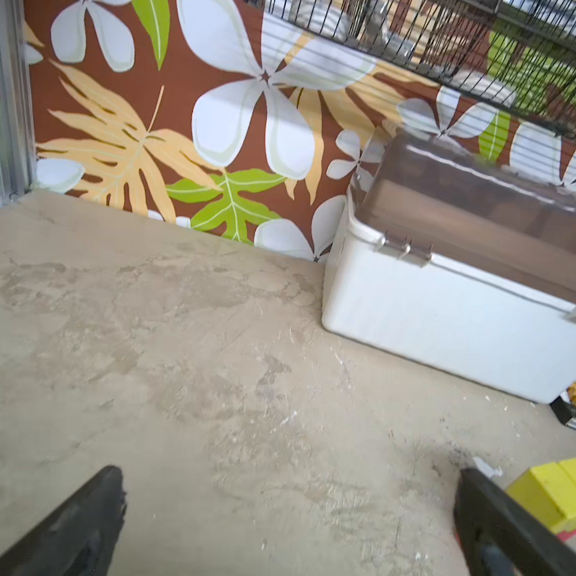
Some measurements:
- gripper translation to the yellow cube (m; positive means right and up and forward): +0.172, -0.107, +0.072
